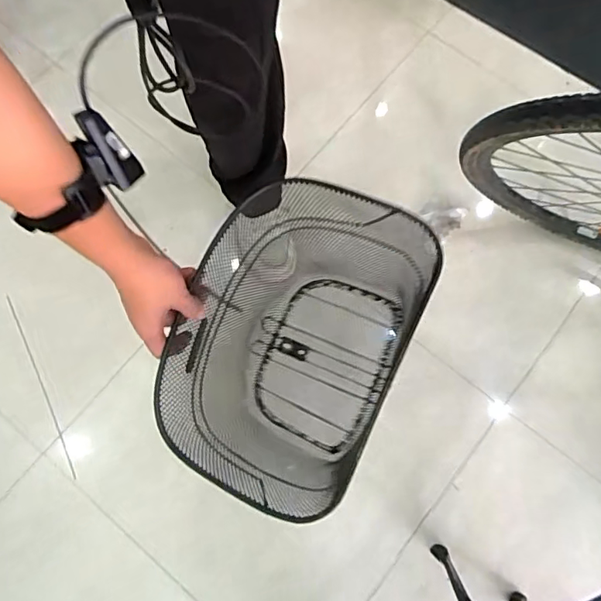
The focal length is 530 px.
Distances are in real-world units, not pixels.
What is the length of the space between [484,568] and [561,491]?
0.642ft

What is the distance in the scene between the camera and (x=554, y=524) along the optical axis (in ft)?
3.061

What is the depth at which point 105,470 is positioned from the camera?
3.093ft

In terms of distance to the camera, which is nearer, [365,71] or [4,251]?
[4,251]

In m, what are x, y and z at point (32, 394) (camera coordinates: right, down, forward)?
(-0.502, 0.176, 0.991)

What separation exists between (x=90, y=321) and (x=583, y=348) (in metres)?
0.959

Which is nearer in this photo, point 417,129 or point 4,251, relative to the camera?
point 4,251

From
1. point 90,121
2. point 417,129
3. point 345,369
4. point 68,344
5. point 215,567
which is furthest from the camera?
point 417,129

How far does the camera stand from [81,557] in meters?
0.907

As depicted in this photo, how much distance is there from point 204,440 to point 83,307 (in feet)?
1.806

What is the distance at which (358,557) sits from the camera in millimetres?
940

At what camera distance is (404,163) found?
1146 mm

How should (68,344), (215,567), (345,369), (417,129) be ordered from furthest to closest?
(417,129), (68,344), (215,567), (345,369)

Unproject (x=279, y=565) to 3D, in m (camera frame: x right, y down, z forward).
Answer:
(-0.037, 0.463, 0.925)

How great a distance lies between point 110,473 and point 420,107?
98.5cm

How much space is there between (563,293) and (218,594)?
33.59 inches

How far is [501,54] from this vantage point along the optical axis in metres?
1.231

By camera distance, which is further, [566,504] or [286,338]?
[566,504]

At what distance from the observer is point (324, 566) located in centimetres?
93.3

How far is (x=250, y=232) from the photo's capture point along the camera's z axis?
103.1 cm

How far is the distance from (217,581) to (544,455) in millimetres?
623

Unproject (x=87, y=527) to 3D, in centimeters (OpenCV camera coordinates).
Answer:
(-37.0, 39.6, 92.3)

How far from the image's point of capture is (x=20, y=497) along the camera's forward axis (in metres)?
0.935
